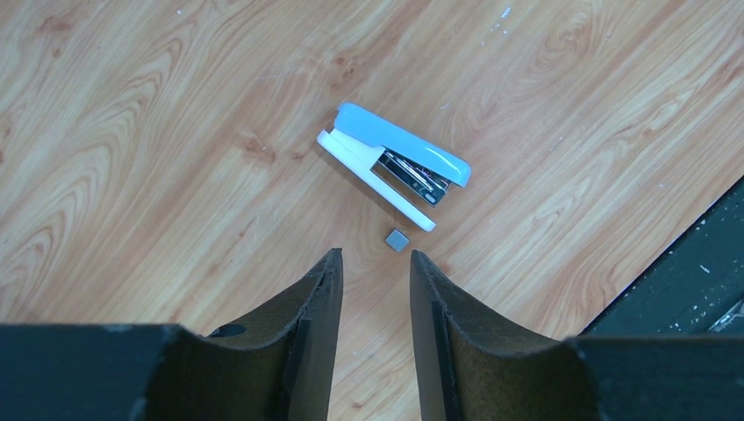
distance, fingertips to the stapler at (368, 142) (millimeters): 129
